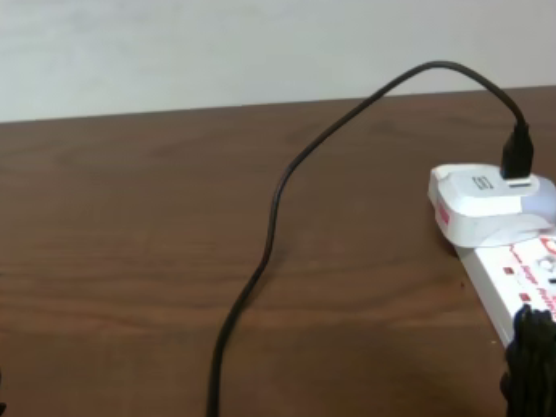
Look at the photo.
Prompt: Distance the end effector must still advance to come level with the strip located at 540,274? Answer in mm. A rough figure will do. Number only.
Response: 183

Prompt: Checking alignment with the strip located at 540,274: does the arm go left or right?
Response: right

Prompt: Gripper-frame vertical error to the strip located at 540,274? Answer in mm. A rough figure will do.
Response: down: 100

